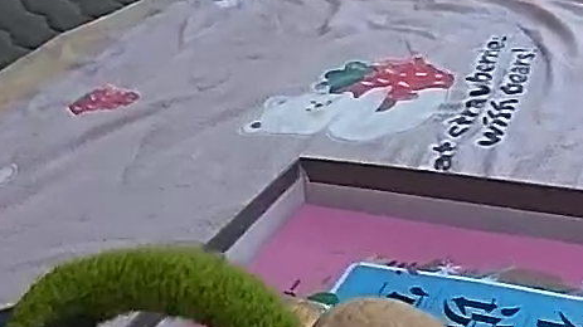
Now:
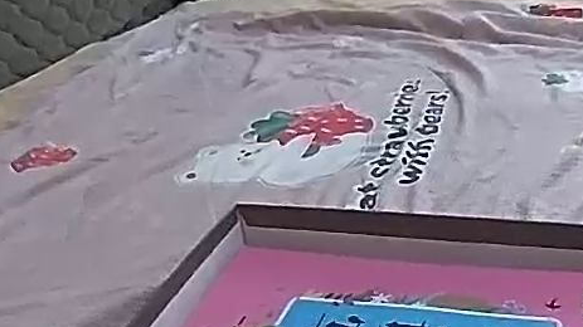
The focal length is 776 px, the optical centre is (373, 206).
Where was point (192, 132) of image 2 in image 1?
[261, 80]
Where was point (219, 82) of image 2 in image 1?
[294, 29]
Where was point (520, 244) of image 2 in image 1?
out of view
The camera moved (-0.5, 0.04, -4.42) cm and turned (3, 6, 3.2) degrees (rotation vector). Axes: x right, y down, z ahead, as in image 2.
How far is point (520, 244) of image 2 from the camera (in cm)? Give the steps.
In image 1: out of view, so can't triangulate
Estimated depth ≈ 48.5 cm
